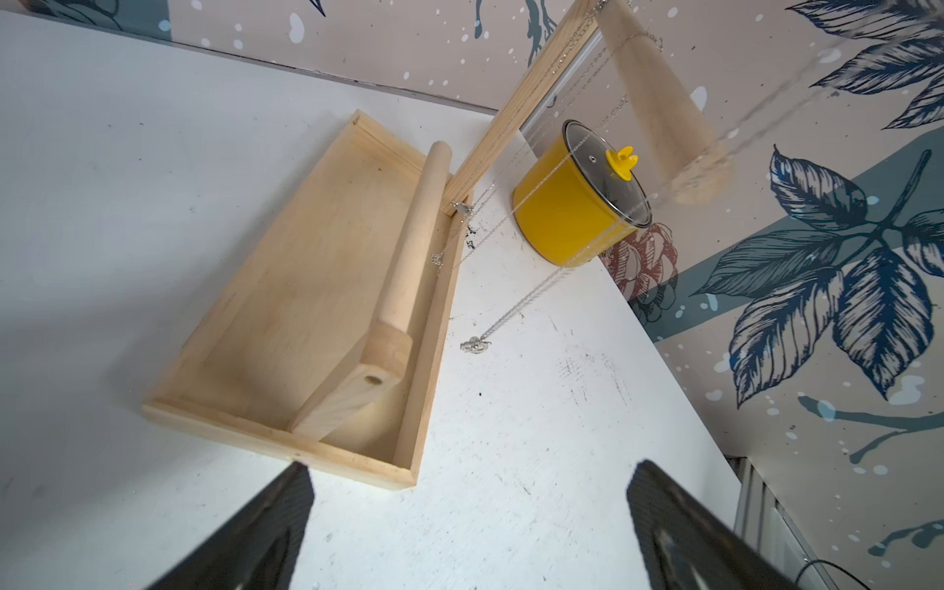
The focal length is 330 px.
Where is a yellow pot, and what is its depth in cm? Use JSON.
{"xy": [568, 214], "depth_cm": 42.6}
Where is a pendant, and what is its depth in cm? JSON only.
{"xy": [474, 345], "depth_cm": 34.0}
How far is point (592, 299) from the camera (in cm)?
51.6
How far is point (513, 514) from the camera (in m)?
0.279
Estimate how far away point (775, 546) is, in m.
0.485
